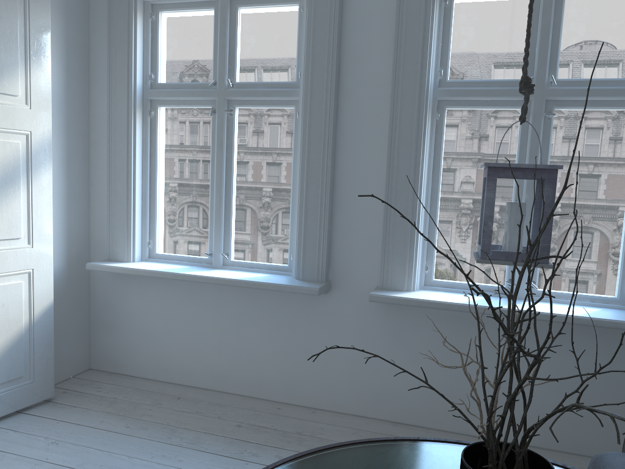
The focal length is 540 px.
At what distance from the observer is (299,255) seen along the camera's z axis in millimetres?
3004

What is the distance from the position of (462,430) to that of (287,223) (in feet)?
4.88

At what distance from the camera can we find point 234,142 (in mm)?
3187

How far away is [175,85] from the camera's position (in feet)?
10.7

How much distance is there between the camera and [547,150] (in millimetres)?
2680

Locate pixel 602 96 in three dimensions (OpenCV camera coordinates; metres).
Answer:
(1.37, -0.70, 2.56)

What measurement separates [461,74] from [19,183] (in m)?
2.33

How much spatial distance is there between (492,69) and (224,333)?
6.86ft

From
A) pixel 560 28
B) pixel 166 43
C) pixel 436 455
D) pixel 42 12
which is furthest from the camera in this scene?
pixel 166 43

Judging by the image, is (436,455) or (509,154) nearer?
(436,455)

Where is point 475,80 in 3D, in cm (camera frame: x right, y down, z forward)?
(83, -83, 275)

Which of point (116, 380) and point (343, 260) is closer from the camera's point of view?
point (343, 260)

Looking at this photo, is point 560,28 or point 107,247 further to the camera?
point 107,247

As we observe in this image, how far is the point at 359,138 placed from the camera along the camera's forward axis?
2899 mm

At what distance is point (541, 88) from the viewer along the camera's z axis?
2638 millimetres

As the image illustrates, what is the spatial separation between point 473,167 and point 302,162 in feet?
2.97

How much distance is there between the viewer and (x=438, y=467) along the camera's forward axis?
1.56 metres

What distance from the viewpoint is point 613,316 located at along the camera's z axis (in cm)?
248

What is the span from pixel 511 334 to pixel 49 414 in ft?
9.36

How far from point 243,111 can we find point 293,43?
481 millimetres

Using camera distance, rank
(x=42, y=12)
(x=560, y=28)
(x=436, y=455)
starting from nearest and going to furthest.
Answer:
(x=436, y=455)
(x=560, y=28)
(x=42, y=12)

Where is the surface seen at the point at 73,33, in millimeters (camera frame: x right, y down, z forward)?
(-1419, -1250, 3215)

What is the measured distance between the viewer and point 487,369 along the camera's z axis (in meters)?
2.82
